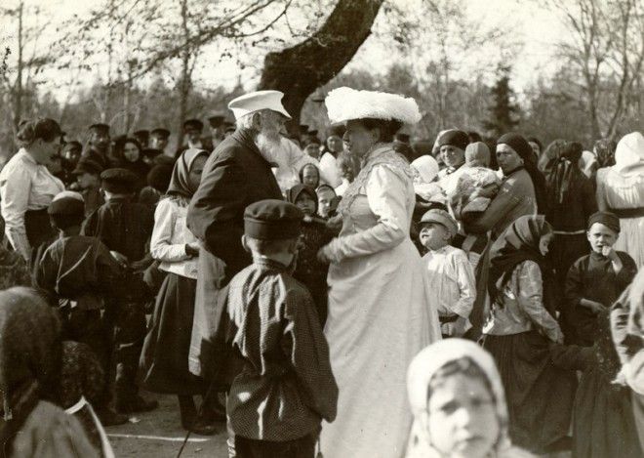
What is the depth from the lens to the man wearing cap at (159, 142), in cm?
1241.4
